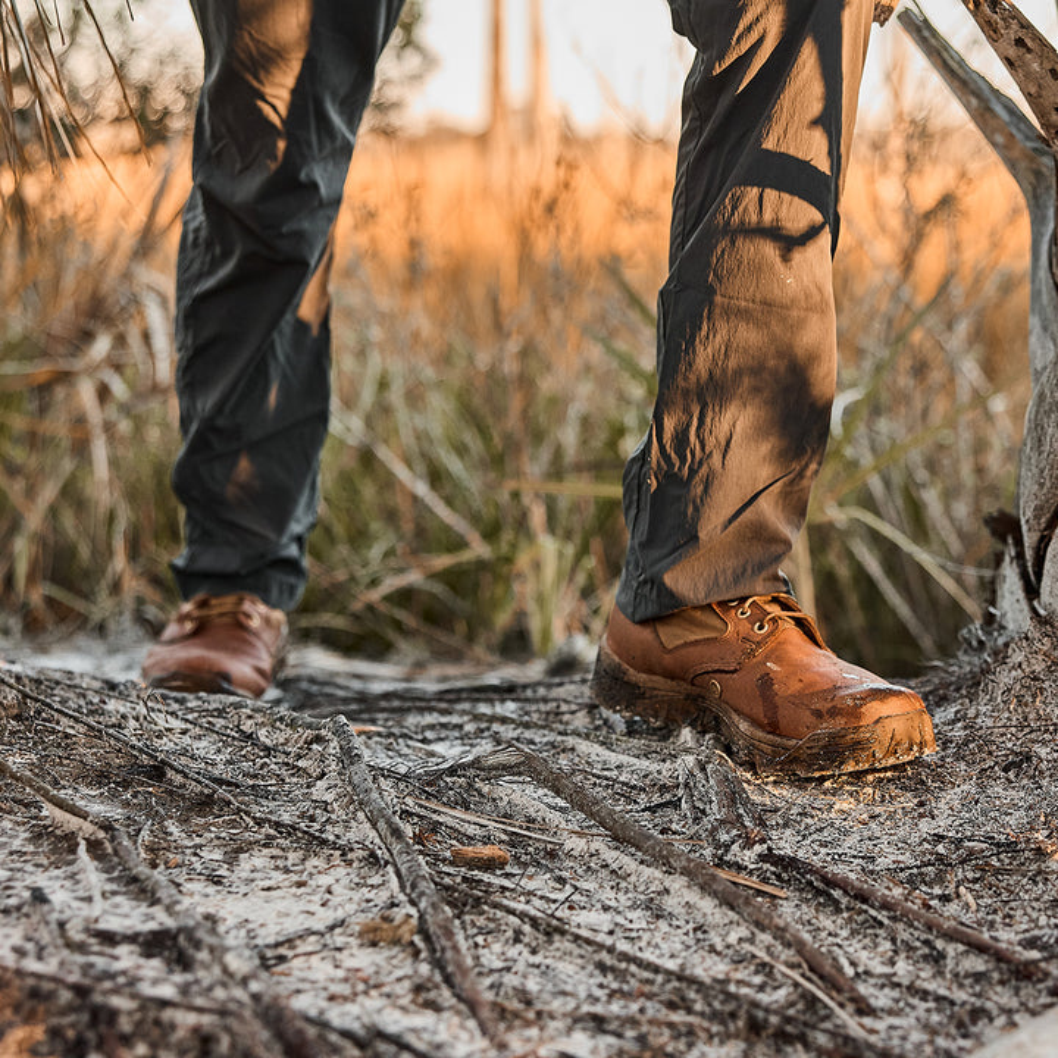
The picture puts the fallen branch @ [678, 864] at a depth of 3.3 feet.
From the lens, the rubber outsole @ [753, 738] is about 4.0 feet away.
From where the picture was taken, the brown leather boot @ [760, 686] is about 4.0 feet away.
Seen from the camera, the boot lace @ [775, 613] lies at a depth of 4.1 feet.
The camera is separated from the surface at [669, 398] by 4.1 feet.
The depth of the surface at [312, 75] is 4.7 feet.
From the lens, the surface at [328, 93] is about 4.7 feet away.
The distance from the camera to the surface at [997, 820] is 3.6 feet.
